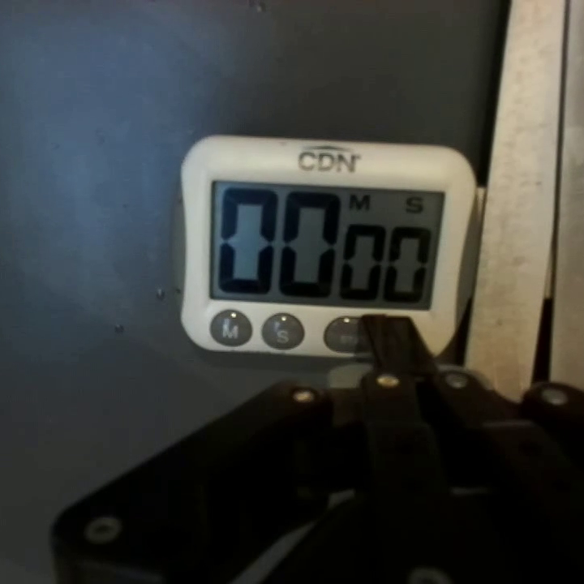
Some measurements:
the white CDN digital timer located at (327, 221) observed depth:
16.2 centimetres
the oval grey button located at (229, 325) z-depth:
17.0 centimetres
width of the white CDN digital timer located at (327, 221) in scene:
7.7 centimetres
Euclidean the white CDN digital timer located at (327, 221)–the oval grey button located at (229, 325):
4.0 centimetres
